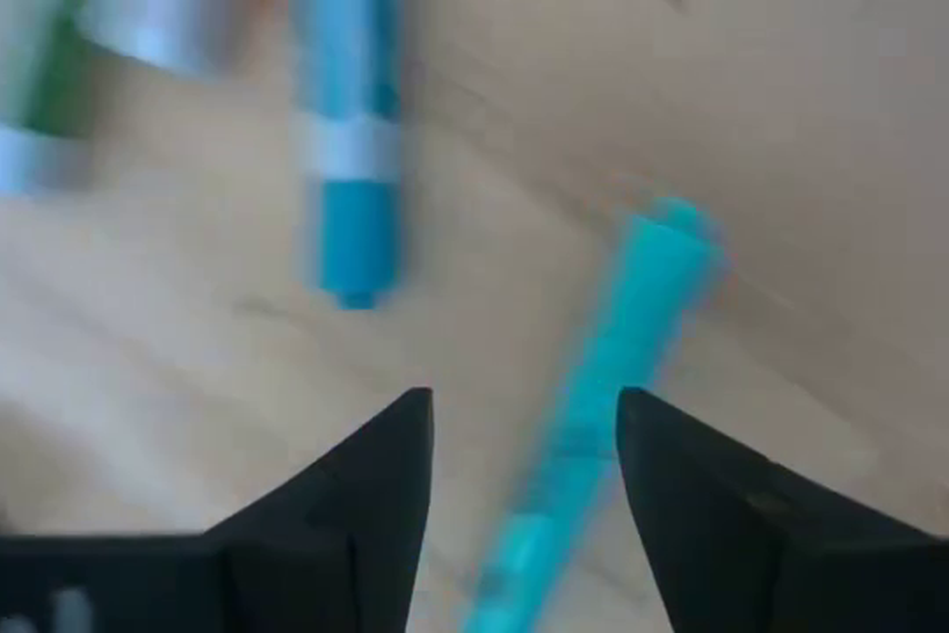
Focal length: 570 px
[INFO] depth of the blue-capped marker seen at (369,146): 0.120 m
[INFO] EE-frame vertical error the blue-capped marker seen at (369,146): 0.047 m up
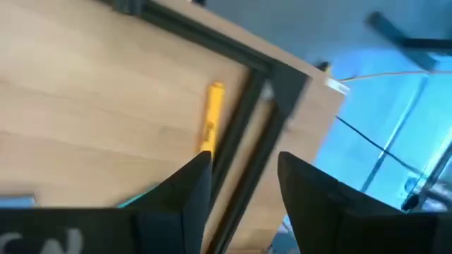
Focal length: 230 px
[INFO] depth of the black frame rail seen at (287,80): 0.292 m
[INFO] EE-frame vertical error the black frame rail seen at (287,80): 0.009 m up
